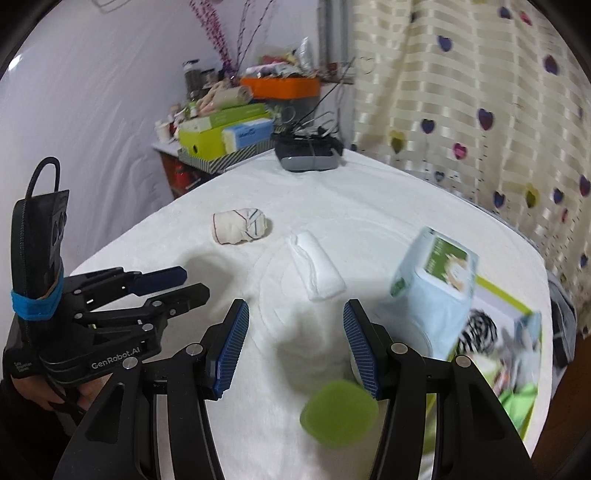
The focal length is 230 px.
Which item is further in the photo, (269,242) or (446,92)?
(446,92)

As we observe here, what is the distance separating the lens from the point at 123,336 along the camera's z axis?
0.092m

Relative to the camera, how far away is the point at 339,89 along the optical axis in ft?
2.240

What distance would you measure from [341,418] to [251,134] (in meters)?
0.627

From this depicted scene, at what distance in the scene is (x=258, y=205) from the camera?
1.304 feet

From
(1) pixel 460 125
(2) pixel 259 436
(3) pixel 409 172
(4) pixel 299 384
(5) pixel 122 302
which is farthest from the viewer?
(3) pixel 409 172

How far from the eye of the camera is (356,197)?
411 millimetres

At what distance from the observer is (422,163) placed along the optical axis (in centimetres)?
56.8

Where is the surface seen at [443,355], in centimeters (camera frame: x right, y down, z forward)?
(14.2, 10.3, 16.4)

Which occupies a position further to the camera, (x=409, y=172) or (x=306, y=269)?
(x=409, y=172)

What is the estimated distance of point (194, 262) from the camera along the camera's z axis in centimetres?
30.4

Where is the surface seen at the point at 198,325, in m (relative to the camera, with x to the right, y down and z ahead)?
(-0.110, 0.090, 0.235)

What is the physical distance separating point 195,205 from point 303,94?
581 mm

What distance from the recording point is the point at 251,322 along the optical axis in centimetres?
23.9

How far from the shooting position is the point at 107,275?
0.151 m

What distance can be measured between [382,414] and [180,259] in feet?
1.067

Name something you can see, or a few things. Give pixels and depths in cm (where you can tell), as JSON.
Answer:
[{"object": "green container", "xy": [340, 414], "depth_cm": 12.2}, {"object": "green-rimmed tray", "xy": [517, 306]}, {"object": "pale blue wipes pack", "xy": [433, 291], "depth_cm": 18.2}]
